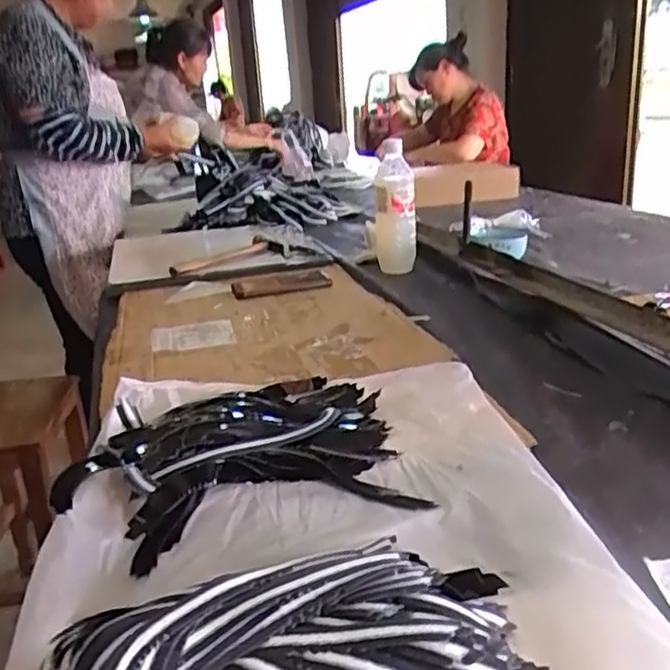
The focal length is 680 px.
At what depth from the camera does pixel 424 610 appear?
0.372 meters

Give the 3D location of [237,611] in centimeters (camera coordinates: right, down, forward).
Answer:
(-5.3, 15.2, 37.4)

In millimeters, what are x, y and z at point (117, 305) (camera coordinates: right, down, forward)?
(-380, -52, 1186)

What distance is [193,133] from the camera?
178.0cm

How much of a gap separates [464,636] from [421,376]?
0.399m

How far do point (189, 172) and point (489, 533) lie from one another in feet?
8.024

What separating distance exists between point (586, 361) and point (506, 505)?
1.115 ft

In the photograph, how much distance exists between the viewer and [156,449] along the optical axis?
1.868 feet

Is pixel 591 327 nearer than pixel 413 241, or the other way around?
pixel 591 327

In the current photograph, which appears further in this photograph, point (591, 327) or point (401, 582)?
point (591, 327)

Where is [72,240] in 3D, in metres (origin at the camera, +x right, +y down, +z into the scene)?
(-0.706, -0.254, 1.829)

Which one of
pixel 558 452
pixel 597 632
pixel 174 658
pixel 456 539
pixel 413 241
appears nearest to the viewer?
pixel 174 658

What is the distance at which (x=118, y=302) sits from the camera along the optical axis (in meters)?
1.197

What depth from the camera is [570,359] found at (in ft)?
2.642

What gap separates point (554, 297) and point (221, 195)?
1.150 metres

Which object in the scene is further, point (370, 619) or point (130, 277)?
point (130, 277)

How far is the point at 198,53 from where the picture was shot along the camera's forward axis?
96.05 inches

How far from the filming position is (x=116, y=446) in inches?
22.43

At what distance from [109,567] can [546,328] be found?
606mm

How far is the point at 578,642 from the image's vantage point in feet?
1.261

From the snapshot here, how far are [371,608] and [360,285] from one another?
0.824 m

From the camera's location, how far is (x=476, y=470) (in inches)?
22.35

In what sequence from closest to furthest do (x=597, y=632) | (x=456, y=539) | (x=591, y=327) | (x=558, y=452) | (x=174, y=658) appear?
(x=174, y=658), (x=597, y=632), (x=456, y=539), (x=558, y=452), (x=591, y=327)
